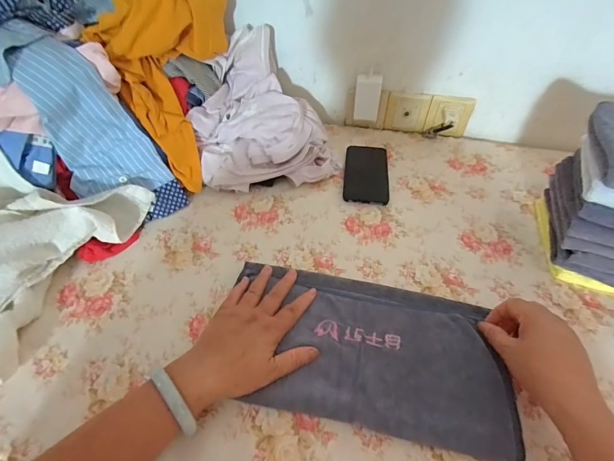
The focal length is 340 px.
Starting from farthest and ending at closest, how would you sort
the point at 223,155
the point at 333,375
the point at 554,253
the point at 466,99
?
1. the point at 466,99
2. the point at 223,155
3. the point at 554,253
4. the point at 333,375

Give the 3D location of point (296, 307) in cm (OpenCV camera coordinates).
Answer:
(-1.4, 9.6, 42.9)

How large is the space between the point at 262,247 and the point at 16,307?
0.317 metres

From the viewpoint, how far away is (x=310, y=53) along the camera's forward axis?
2.282ft

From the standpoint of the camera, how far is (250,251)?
519 millimetres

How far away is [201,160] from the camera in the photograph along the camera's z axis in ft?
1.932

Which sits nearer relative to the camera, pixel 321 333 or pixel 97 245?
pixel 321 333

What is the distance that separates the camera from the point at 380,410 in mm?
359

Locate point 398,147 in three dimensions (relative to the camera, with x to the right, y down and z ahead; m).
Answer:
(0.190, -0.174, 0.716)

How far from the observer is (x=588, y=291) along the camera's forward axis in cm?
48.1

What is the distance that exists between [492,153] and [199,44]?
595 mm

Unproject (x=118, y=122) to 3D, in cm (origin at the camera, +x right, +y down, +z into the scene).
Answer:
(-28.5, -16.3, 52.0)

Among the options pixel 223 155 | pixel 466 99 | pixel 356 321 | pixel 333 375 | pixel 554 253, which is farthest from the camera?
pixel 466 99

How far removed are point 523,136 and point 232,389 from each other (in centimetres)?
72.5

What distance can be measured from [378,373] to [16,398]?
1.302 feet

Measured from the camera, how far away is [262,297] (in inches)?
17.20

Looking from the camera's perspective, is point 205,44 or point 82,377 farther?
point 205,44

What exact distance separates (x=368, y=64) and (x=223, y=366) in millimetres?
612

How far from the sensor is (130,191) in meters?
0.523

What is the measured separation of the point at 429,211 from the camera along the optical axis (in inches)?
22.82

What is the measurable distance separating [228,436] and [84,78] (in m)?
0.499

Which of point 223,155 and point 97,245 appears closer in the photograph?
point 97,245

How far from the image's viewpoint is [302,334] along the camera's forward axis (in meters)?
0.414
